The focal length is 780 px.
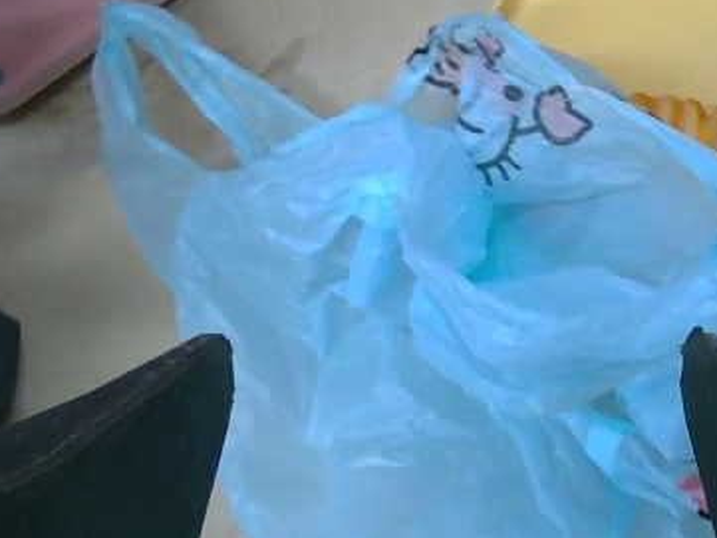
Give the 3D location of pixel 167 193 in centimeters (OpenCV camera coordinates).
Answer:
(-9.2, -3.7, 39.5)

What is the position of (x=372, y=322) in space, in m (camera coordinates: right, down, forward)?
(0.007, 0.024, 0.352)

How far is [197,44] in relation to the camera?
399 millimetres

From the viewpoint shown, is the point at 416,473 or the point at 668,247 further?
the point at 416,473

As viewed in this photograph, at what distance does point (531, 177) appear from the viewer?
25.7 centimetres

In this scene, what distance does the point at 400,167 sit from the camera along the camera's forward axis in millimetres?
263

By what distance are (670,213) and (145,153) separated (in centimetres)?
26.1

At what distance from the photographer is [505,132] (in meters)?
0.255

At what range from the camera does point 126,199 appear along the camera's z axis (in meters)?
0.410

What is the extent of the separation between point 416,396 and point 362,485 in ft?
0.142

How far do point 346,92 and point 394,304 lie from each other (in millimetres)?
150

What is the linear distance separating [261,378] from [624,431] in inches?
6.65

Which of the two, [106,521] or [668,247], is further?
[668,247]

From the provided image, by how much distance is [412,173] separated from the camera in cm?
25.5

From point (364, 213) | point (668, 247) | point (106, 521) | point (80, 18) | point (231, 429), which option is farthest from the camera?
point (80, 18)

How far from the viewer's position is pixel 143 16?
0.392 meters

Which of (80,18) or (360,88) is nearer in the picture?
(360,88)

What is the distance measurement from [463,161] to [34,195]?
1.203 ft

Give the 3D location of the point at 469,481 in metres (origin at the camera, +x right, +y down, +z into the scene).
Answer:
(0.044, 0.084, 0.308)

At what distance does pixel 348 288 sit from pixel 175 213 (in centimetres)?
11.7

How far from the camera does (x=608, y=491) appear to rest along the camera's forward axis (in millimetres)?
292

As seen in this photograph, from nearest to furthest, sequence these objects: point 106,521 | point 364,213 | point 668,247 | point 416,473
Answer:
point 106,521 < point 668,247 < point 364,213 < point 416,473

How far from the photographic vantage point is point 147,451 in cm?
11.6
